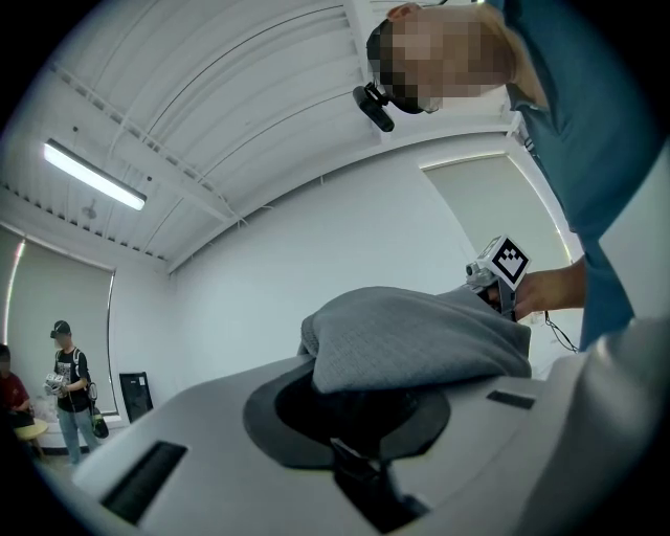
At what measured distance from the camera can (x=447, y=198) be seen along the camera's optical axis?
124.5 centimetres

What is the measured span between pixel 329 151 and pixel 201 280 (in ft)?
7.685

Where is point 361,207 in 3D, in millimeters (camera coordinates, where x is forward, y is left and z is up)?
(1348, -219, 559)

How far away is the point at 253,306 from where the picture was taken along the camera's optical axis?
4.773 ft

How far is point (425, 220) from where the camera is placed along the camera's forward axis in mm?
1152

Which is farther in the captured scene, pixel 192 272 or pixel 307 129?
pixel 192 272

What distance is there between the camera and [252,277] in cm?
153.9

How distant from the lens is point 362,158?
137.5cm

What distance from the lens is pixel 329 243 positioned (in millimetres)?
1357

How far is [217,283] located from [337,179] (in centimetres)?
189.1

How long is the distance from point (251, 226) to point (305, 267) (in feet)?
3.183

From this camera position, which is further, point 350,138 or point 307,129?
point 350,138

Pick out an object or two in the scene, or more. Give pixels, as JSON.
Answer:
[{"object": "cloth", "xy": [419, 340]}]

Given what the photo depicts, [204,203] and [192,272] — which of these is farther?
[192,272]

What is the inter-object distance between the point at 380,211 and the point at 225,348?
2.129 meters

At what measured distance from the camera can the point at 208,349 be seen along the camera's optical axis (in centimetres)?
152.3

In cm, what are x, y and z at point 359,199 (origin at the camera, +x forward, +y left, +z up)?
(137.7, -20.7, 65.4)

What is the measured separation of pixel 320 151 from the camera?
4.558ft
